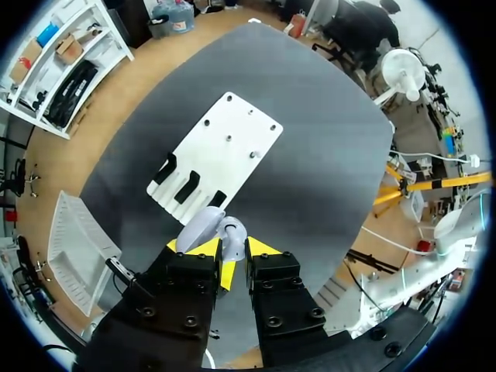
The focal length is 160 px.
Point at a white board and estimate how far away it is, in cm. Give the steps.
Position in the image: (231, 139)
Edges: (184, 138), (243, 183)
Apparent size = √((243 - 184)² + (183 - 138)²) = 74 px
Real size ≈ 15.8 cm
Distance from the camera = focal length × real size / apparent size = 160 × 15.8 / 74 = 34.2 cm
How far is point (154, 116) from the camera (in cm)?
34.2
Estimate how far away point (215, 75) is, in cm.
36.2
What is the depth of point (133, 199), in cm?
32.1
